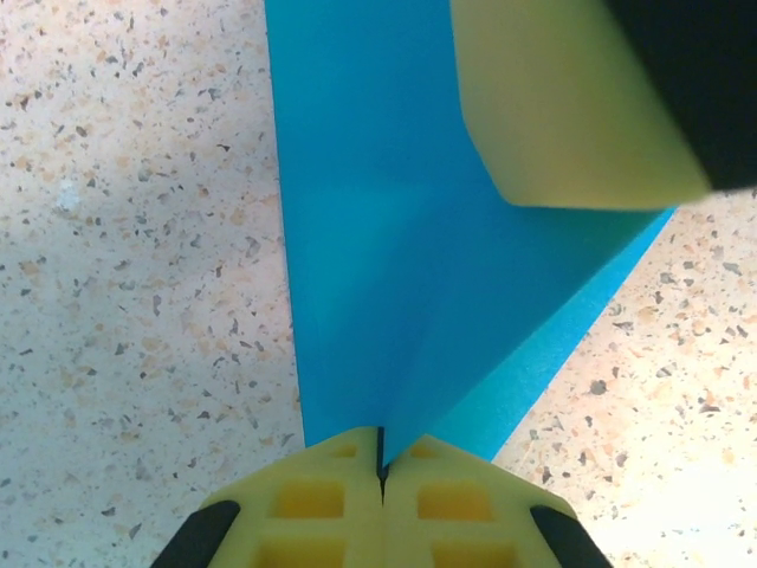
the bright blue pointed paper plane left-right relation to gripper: Right
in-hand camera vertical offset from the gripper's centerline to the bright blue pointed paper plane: 0.8 inches up
